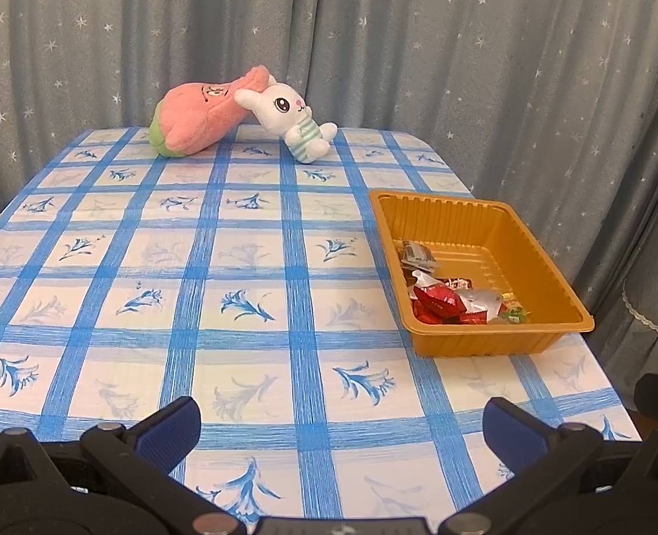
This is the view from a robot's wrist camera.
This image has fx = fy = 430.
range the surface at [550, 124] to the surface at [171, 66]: 1013 mm
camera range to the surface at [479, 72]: 937 mm
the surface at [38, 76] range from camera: 787 mm
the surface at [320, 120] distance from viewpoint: 977 mm
